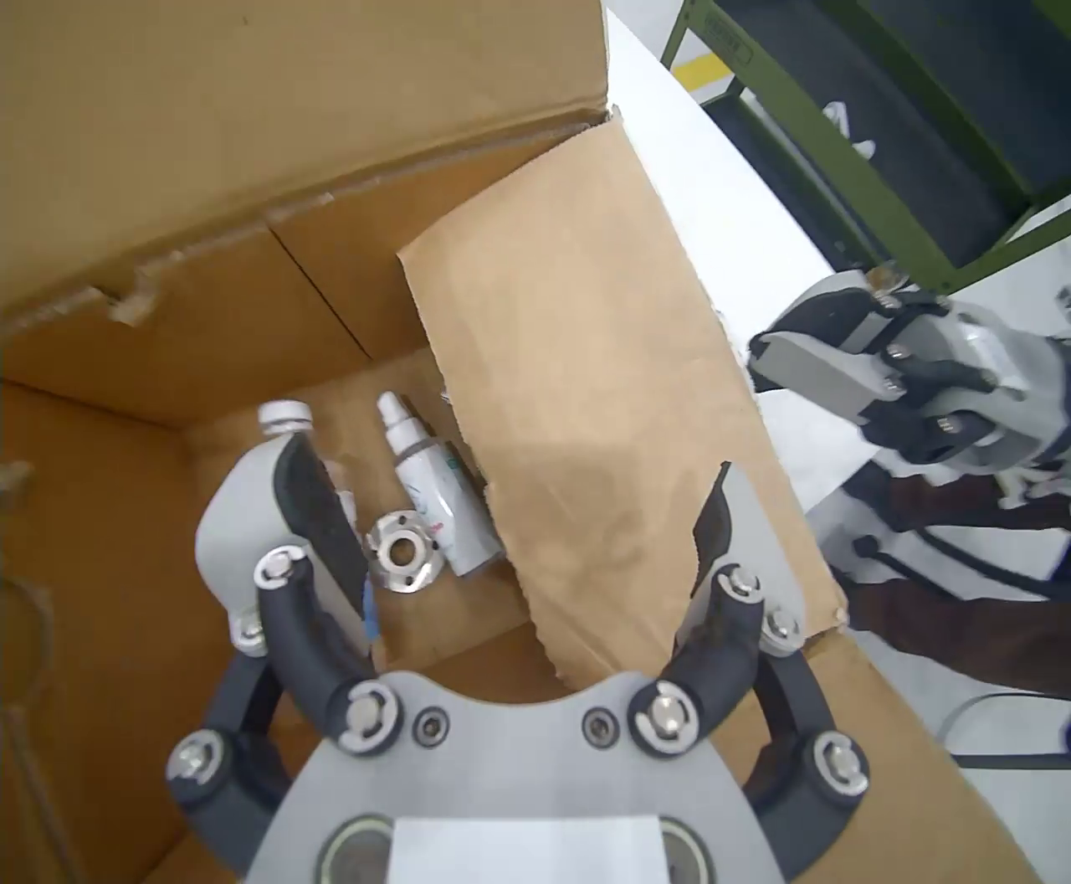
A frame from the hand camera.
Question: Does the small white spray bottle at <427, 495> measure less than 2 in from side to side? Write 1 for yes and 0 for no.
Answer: 1

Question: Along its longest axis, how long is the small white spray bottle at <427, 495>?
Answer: I'd put the small white spray bottle at <427, 495> at 5.4 in.

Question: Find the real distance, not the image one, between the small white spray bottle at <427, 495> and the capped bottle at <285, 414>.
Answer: About 4.1 in.

